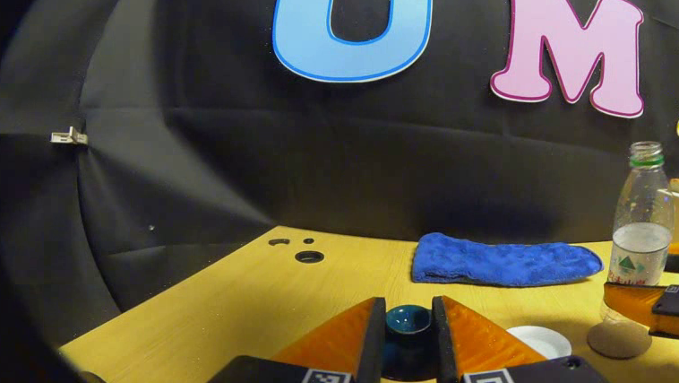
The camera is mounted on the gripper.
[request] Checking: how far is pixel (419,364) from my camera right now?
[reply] 0.103 m
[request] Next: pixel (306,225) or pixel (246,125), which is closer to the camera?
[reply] Pixel (246,125)
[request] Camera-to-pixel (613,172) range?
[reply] 0.355 m
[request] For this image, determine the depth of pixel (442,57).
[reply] 0.379 m
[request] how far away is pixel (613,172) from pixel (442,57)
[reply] 0.423 m
